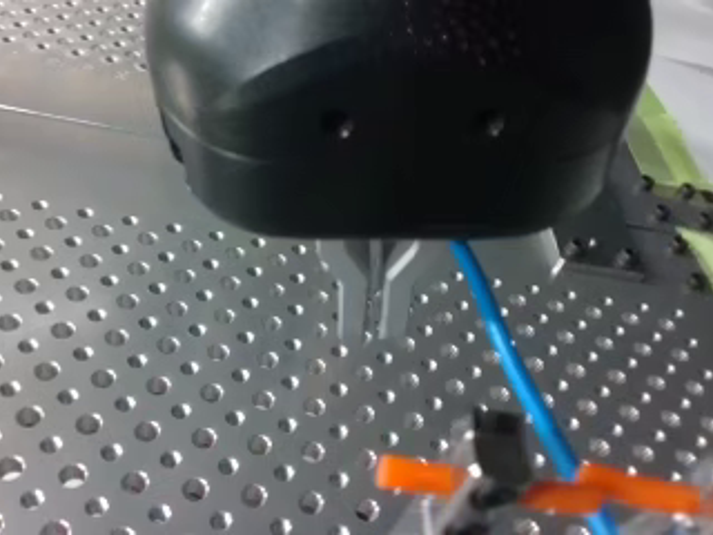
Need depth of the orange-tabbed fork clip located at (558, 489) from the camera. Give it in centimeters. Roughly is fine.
~7 cm.
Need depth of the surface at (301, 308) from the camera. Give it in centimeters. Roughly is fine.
~30 cm.
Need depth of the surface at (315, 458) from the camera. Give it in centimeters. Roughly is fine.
~25 cm.
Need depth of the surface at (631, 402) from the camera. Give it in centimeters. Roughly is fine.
~31 cm.
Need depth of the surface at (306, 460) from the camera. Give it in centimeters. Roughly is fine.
~24 cm.
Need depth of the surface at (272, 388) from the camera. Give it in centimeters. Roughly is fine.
~26 cm.
